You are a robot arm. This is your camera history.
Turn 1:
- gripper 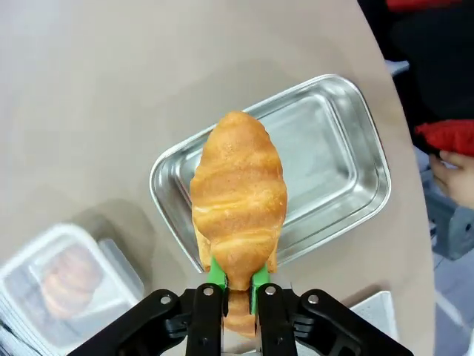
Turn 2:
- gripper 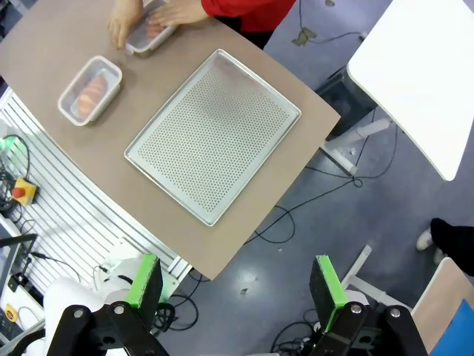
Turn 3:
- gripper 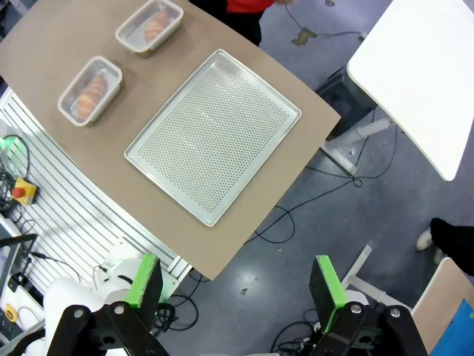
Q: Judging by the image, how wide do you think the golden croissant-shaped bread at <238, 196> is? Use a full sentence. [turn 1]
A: Side to side, the width of the golden croissant-shaped bread at <238, 196> is about 4.1 cm.
